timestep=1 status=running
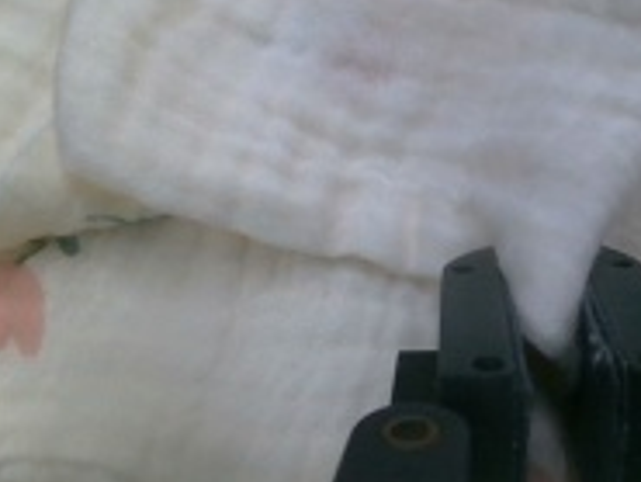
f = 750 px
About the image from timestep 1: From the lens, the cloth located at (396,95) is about 0.116 m away.
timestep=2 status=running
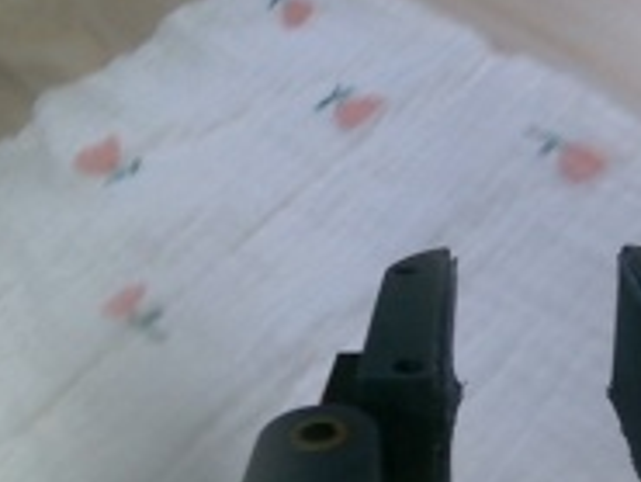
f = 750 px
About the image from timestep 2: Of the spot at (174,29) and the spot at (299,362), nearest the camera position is the spot at (299,362).
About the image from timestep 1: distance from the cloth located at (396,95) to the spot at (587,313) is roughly 0.049 m
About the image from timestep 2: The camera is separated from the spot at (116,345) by 0.233 m.
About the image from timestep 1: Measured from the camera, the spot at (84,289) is 0.106 m away.
